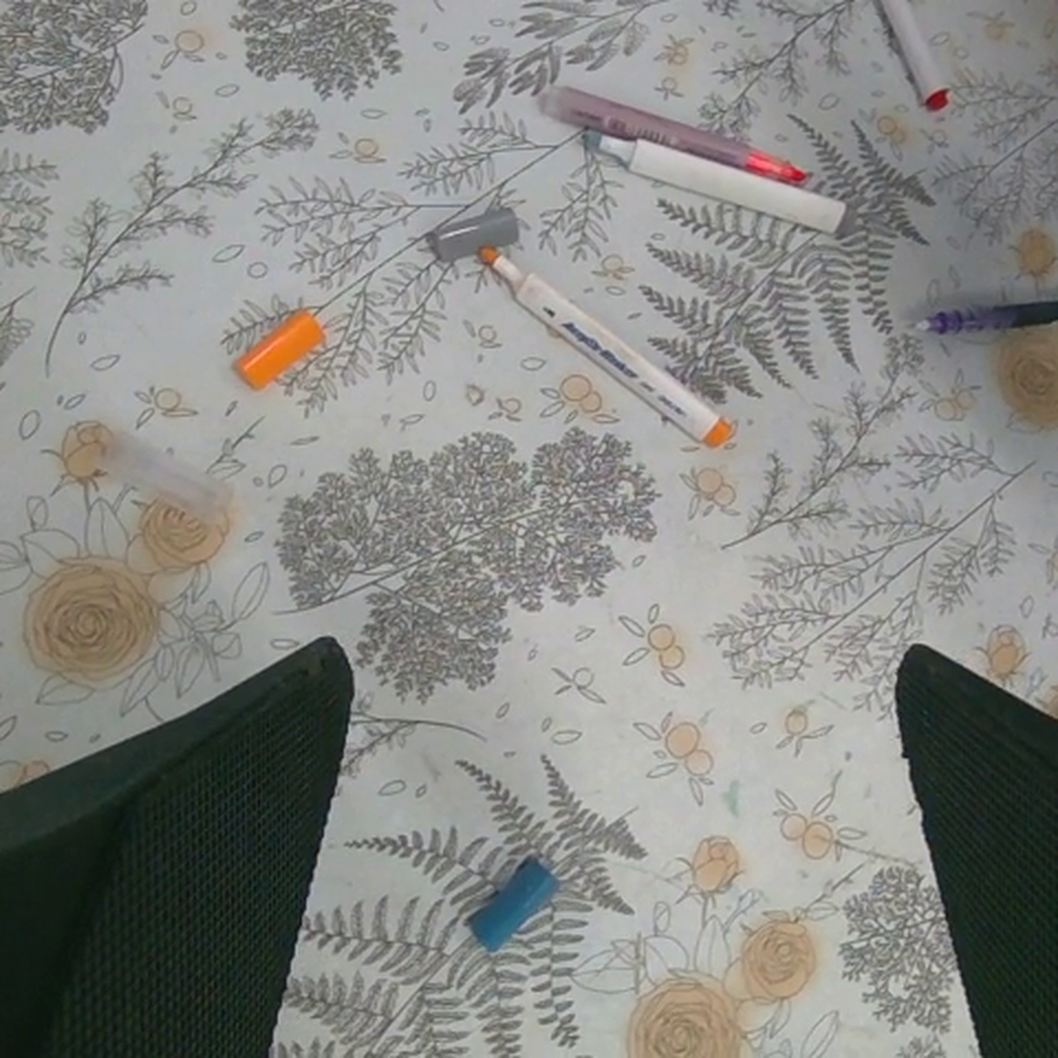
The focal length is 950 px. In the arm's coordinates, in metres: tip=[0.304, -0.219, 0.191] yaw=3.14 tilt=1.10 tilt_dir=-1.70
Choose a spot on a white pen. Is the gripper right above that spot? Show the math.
White pen: pixel (646, 380)
Where the gripper would land: (512, 705)
Offset right in the image ≈ 0.044 m
Offset up in the image ≈ 0.116 m
Image right, in the arm's axes = (cos(yaw), sin(yaw)) = (cos(3.14), sin(3.14)) = (-1.000, 0.002)
Image up, in the arm's axes = (-sin(yaw), cos(yaw)) = (-0.002, -1.000)
Move = offset right · image right + offset up · image up = 0.044 · (-1.000, 0.002) + 0.116 · (-0.002, -1.000) = (-0.044, -0.116) m
New position = tip + move = (0.304, -0.219) + (-0.044, -0.116) = (0.260, -0.335) m
Distance to move = √((-0.044)² + (-0.116)²) = 0.124 m
Lined up (within 0.02 m)? 0.124 ≥ 0.02, so no
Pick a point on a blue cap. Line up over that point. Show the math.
Blue cap: pixel (530, 891)
Where the gripper would land: (512, 705)
Offset right in the image ≈ 0.006 m
Offset up in the image ≈ -0.060 m
Image right, in the arm's axes = (cos(yaw), sin(yaw)) = (cos(3.14), sin(3.14)) = (-1.000, 0.002)
Image up, in the arm's axes = (-sin(yaw), cos(yaw)) = (-0.002, -1.000)
Move = offset right · image right + offset up · image up = 0.006 · (-1.000, 0.002) + (-0.060) · (-0.002, -1.000) = (-0.006, 0.060) m
New position = tip + move = (0.304, -0.219) + (-0.006, 0.060) = (0.298, -0.159) m
Distance to move = √((-0.006)² + 0.060²) = 0.060 m
Lined up before the move (within 0.02 m)? 0.060 ≥ 0.02, so no
